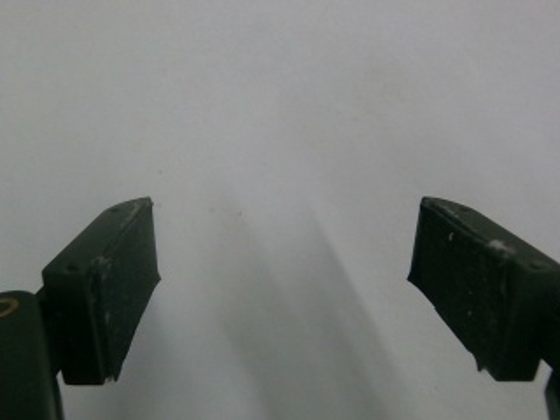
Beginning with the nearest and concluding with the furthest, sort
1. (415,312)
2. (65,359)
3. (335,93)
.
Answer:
(65,359) → (415,312) → (335,93)

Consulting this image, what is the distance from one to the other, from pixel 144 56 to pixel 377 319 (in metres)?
0.141

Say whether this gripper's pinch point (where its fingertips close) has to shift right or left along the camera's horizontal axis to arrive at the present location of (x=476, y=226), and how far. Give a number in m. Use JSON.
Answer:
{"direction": "right", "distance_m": 0.038}

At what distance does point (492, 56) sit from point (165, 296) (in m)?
0.181

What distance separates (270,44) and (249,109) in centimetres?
3.6

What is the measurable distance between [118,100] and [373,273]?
12.1 cm

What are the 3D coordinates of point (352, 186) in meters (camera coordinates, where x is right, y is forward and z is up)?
(0.028, 0.150, 0.009)

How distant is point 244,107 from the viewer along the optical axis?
157mm

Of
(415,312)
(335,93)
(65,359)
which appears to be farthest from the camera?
(335,93)

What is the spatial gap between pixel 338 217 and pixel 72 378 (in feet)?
0.332

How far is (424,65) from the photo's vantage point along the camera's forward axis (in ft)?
0.579

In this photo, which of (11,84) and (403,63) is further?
(403,63)

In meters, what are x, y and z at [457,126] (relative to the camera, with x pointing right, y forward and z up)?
(0.076, 0.167, 0.036)

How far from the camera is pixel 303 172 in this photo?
0.149m

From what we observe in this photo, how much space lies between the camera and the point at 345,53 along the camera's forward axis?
0.569 ft

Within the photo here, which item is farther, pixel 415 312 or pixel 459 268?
pixel 415 312

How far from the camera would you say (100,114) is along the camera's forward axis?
148mm

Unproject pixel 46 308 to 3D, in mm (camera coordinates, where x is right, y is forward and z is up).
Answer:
(-41, 65, -17)

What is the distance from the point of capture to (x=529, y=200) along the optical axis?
158 millimetres

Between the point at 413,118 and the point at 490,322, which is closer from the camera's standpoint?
the point at 490,322

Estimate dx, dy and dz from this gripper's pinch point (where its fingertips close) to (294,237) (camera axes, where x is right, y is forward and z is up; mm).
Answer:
(1, 27, -3)

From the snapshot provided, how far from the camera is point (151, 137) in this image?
147mm

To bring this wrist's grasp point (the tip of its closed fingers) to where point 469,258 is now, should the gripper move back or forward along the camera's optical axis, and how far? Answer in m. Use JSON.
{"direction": "back", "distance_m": 0.034}

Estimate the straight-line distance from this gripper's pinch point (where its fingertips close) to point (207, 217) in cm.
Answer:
4.0

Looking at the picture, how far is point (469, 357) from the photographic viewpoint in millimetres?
133

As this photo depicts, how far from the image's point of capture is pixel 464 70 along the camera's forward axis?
7.01 inches

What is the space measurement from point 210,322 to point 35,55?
0.438 ft
